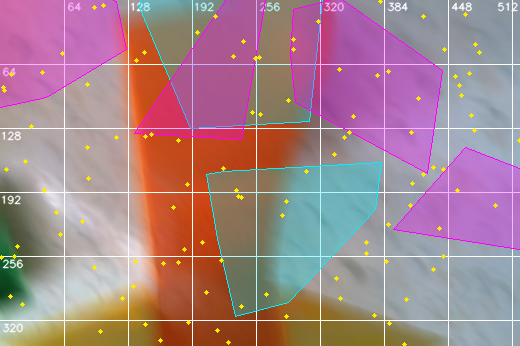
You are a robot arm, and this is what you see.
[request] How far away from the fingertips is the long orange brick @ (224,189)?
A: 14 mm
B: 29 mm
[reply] B: 29 mm
